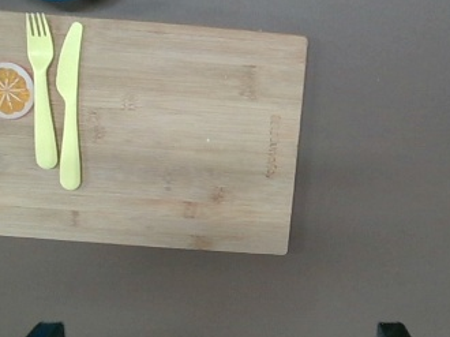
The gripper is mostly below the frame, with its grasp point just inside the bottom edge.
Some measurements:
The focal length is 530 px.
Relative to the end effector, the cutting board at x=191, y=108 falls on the left.
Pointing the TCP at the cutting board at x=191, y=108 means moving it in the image up.
